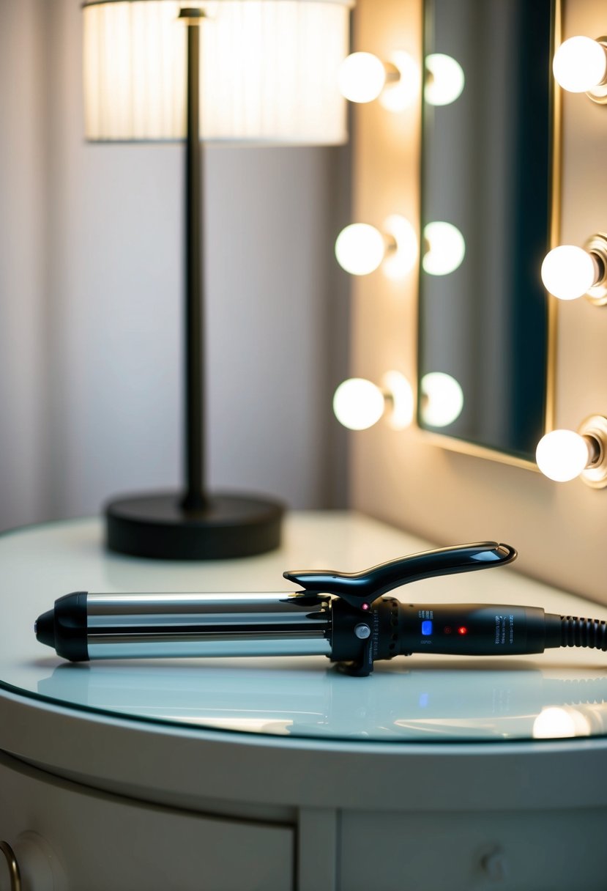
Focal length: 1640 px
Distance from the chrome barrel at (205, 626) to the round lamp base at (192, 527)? About 0.25 meters
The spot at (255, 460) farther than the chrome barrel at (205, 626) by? About 0.54 meters
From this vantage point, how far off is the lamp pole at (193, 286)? About 1.33 meters
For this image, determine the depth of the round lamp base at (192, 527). About 1.28 meters
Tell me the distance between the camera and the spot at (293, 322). About 1.58 meters
